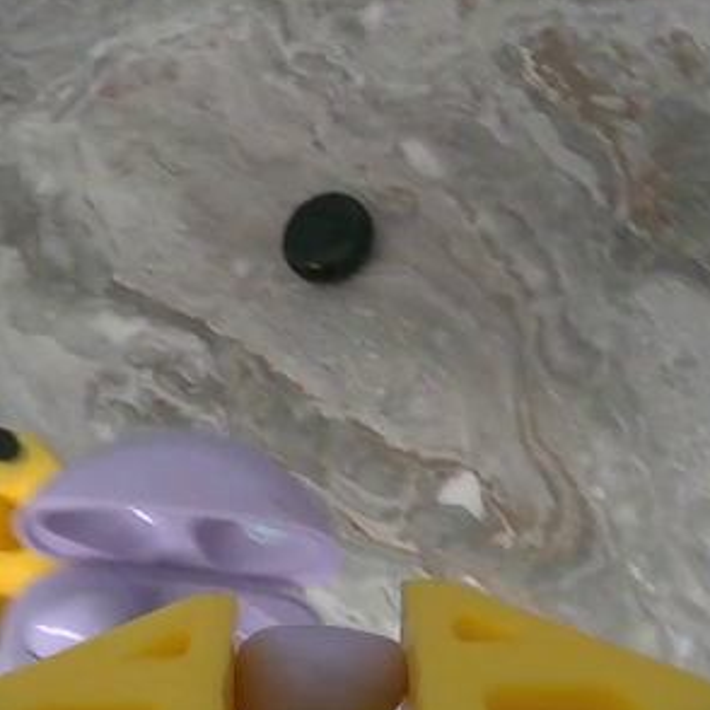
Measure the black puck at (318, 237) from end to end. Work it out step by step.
Real size ~ 4.7 cm
Opposite edges: (283, 237), (373, 237)
Apparent size = 373 - 283 = 90 px
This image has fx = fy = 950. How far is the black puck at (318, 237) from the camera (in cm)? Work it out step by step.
Distance from the camera = focal length * real size / apparent size = 950 * 4.7 / 90 = 49.6 cm
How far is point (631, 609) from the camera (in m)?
0.36
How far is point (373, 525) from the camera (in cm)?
42.2
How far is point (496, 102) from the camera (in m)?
0.49
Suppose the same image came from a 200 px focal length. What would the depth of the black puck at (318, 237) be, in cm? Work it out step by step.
Distance from the camera = focal length * real size / apparent size = 200 * 4.7 / 90 = 10.4 cm
